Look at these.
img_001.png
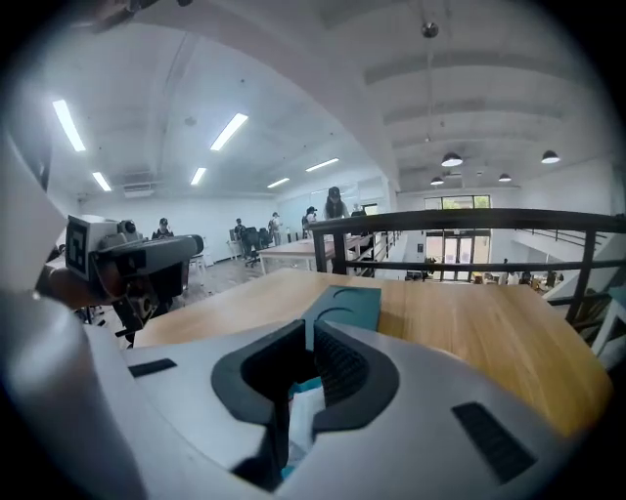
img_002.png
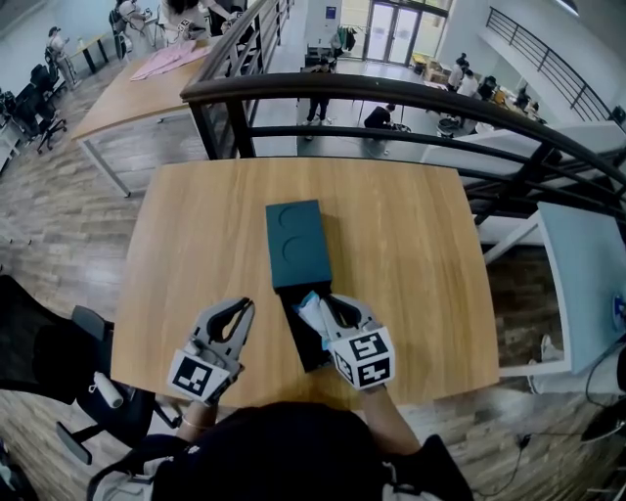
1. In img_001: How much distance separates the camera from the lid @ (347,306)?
0.33 metres
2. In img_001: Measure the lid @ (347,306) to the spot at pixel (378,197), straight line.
6.33 metres
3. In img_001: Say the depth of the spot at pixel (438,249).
6.36 metres
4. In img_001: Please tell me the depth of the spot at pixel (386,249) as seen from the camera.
3.04 metres
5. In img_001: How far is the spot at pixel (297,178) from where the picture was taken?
6.65 metres
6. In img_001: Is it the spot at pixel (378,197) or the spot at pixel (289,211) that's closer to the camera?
the spot at pixel (378,197)
